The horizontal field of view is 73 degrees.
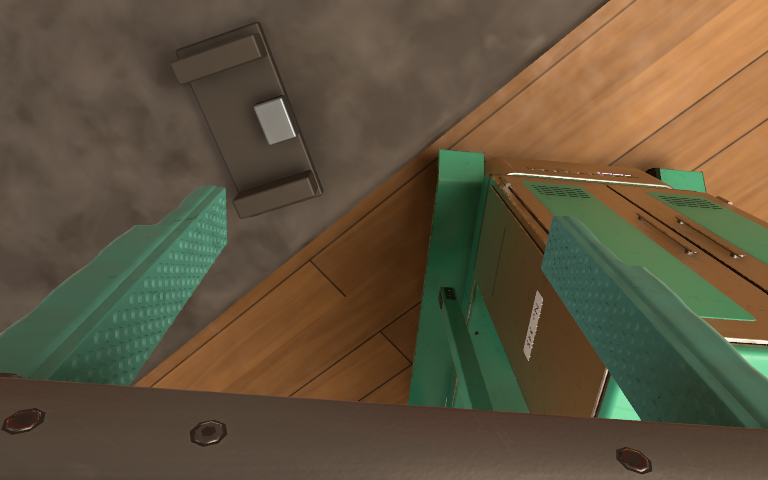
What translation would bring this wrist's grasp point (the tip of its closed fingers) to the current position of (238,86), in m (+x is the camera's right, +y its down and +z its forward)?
(-0.105, -0.104, 0.158)

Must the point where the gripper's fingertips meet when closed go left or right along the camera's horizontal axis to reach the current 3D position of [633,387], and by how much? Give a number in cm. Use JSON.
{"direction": "right", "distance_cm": 6.4}

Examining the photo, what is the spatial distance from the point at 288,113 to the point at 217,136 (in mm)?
59

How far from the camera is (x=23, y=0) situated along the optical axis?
0.351 meters

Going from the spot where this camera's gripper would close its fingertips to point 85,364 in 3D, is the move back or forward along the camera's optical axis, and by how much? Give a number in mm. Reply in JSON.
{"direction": "back", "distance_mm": 103}

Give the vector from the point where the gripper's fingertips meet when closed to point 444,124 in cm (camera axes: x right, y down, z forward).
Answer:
(4.4, -8.3, 18.2)

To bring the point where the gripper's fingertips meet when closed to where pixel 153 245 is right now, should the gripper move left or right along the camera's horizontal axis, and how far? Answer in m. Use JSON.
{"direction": "left", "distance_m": 0.066}

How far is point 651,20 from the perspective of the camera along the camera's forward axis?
3.385 feet

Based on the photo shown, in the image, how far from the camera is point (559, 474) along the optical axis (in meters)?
0.068

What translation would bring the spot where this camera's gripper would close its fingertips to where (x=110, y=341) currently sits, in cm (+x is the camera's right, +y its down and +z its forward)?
(-6.3, 2.7, -9.3)

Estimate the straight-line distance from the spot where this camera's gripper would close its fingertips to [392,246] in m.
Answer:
1.005

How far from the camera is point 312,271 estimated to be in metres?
1.234

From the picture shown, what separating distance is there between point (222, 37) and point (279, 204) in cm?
12.0

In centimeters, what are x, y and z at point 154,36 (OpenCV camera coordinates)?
(-16.0, -14.2, 36.2)

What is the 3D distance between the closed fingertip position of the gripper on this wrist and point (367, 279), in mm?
1043

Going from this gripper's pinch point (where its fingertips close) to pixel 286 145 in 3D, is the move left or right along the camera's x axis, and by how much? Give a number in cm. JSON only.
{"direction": "left", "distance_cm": 7.4}

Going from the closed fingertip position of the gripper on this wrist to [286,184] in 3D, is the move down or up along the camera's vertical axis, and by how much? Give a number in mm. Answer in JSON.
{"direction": "up", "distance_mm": 36}

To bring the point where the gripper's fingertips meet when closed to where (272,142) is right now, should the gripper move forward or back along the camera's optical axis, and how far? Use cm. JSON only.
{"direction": "forward", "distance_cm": 16.0}

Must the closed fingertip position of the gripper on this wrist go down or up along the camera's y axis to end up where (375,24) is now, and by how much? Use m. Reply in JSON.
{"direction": "up", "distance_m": 0.146}

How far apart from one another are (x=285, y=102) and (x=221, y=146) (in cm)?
6.1
